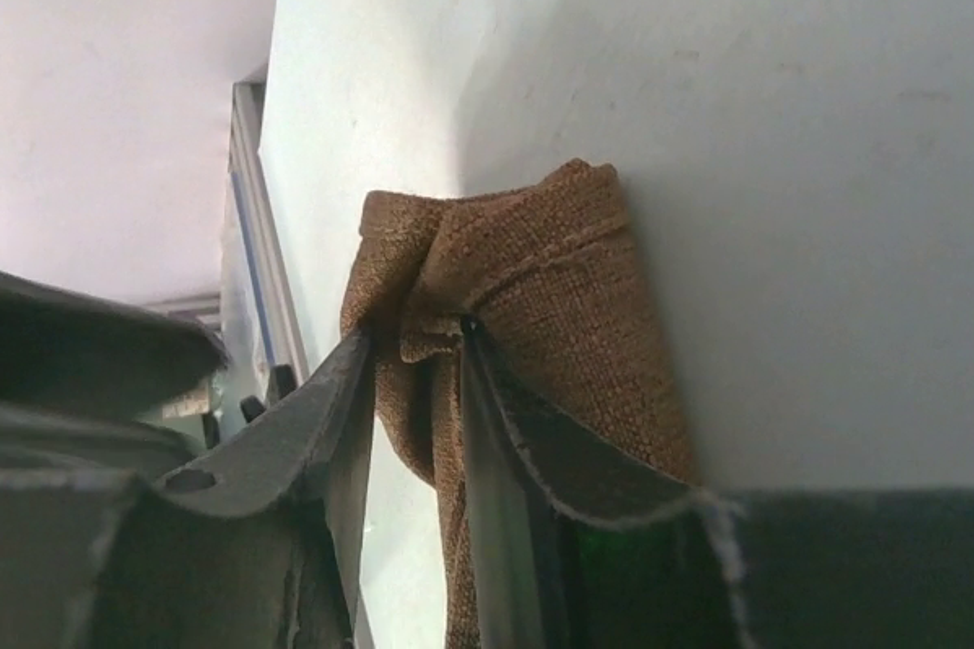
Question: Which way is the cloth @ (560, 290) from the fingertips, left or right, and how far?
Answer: right 2.4 cm

